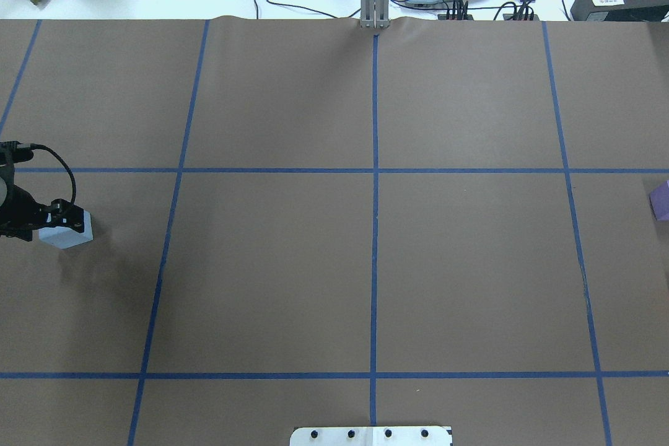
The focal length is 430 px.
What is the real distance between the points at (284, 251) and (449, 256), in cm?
32.1
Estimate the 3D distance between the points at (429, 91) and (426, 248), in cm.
37.2
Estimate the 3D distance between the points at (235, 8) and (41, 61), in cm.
48.4
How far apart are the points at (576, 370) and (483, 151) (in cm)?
46.4
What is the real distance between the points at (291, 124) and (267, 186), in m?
0.155
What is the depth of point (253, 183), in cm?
88.9
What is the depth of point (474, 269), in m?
0.826
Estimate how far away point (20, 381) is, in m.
0.741
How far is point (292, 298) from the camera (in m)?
0.807
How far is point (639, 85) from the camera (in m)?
0.982
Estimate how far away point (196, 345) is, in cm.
76.9
